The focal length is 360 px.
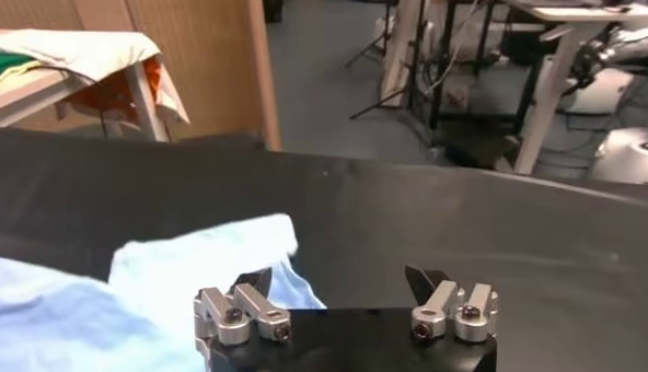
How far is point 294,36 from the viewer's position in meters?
4.026

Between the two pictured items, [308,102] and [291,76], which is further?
[291,76]

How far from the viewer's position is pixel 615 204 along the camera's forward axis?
0.372 meters

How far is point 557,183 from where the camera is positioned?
1.320 ft

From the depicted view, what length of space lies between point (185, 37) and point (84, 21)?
2.023ft

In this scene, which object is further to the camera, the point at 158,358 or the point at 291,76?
the point at 291,76

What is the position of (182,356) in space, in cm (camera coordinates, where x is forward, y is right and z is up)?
(25.1, -10.0, -12.0)

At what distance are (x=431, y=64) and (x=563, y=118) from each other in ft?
3.017

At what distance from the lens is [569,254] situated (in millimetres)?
319

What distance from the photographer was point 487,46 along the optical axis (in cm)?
336.8

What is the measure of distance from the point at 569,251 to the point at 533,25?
3.532m

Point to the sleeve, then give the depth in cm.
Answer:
[180,272], 30.9 cm

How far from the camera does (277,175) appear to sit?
1.407 feet

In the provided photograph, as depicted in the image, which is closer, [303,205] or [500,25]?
[303,205]

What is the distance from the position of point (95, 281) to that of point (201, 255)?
0.278ft

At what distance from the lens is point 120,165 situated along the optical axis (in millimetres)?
456

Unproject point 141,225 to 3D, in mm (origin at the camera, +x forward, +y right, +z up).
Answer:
(365, -186, -41)

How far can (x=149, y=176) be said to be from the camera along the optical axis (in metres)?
0.434
